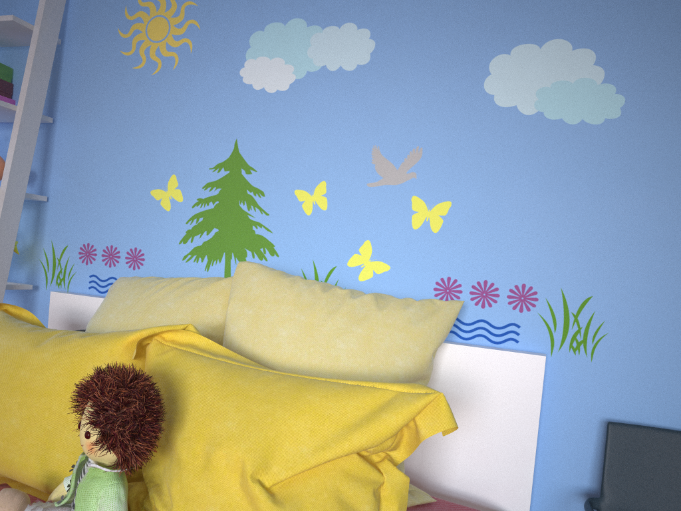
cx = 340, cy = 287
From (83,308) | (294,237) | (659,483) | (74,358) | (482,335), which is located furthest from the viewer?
(83,308)

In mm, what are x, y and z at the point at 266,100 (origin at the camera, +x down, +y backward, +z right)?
(-561, -1766, -222)

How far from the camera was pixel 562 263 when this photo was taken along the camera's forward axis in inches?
58.7

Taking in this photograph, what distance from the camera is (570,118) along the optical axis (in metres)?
1.48

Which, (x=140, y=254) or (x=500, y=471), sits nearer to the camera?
(x=500, y=471)

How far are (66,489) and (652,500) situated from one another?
4.09 feet

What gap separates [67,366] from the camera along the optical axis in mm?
1202

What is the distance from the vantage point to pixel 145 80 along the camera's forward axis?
191 centimetres

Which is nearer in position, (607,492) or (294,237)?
(607,492)

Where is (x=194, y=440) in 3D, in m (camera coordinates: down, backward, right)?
(0.27, -1.03, -0.26)

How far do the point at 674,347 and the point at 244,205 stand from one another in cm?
122

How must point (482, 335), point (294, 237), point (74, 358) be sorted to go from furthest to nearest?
1. point (294, 237)
2. point (482, 335)
3. point (74, 358)

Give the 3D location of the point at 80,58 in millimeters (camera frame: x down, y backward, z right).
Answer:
(-778, -1996, -880)

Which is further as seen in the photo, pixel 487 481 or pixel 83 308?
pixel 83 308

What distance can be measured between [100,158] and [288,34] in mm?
755

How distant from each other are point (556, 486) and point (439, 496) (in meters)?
0.30

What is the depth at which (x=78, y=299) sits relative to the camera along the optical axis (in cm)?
190

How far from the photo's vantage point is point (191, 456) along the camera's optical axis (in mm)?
1018

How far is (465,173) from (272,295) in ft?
2.01

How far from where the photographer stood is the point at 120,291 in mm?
1658

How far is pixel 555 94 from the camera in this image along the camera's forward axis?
4.91 feet

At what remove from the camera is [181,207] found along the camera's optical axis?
1.87 meters

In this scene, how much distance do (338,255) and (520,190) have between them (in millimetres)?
523
